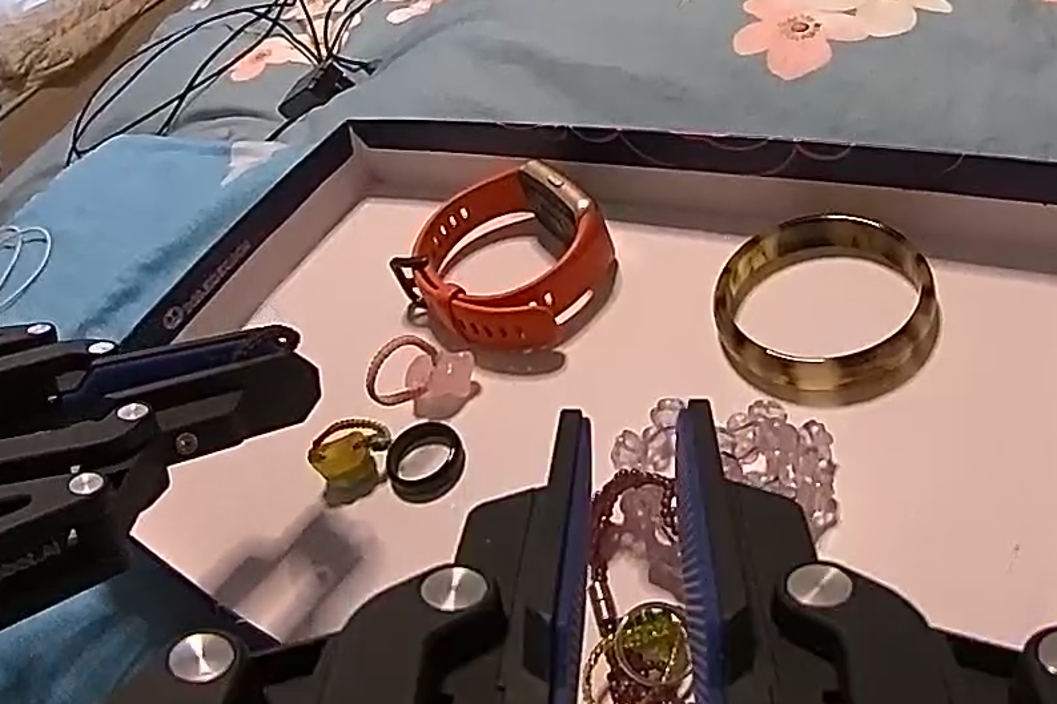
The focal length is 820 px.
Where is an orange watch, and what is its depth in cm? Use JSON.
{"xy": [522, 318], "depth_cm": 23.2}
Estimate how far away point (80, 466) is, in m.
0.129
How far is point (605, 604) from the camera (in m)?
0.169
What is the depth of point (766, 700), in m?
0.065
